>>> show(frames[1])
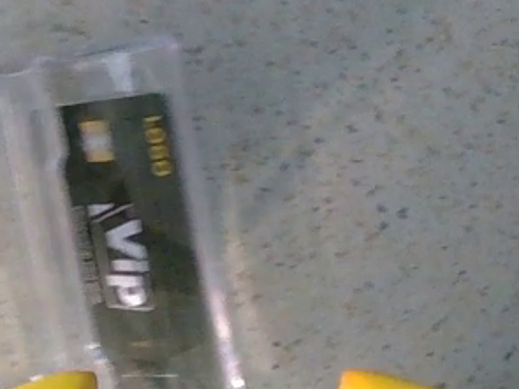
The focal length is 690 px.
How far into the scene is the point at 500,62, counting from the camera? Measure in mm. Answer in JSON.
{"value_mm": 264}
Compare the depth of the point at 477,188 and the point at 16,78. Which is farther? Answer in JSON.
{"value": "point at 477,188"}
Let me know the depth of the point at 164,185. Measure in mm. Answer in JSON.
{"value_mm": 172}
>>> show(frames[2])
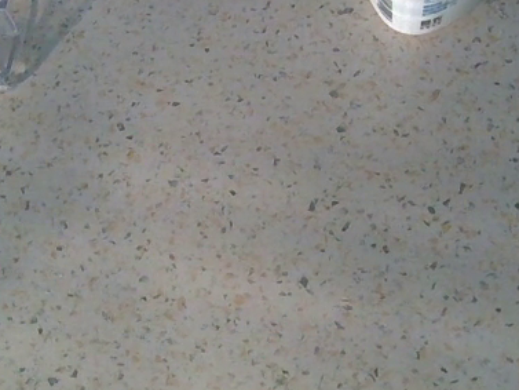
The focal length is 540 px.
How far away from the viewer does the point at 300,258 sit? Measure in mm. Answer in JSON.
{"value_mm": 223}
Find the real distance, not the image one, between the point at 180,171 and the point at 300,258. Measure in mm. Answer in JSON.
{"value_mm": 66}
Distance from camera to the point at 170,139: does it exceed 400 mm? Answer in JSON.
{"value": false}
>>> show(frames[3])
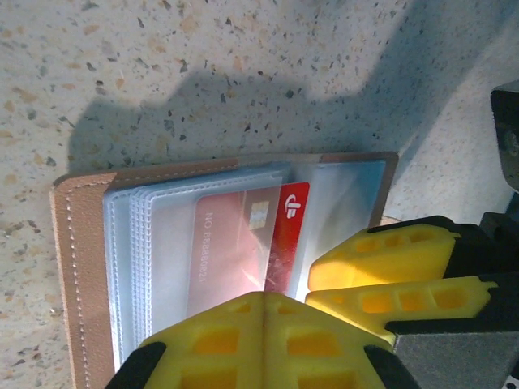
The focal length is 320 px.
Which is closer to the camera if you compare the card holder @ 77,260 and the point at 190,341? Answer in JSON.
{"value": "point at 190,341"}
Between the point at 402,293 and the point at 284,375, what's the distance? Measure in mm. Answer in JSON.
{"value_mm": 74}
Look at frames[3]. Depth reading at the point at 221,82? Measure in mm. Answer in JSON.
{"value_mm": 102}
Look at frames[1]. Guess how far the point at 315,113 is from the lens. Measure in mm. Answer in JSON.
{"value_mm": 243}
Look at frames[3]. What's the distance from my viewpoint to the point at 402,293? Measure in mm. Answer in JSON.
{"value_mm": 111}
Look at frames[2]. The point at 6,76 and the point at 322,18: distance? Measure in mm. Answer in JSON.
{"value_mm": 164}
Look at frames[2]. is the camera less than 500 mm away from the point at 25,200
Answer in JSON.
{"value": true}
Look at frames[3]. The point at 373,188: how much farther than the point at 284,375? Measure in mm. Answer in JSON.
{"value_mm": 125}
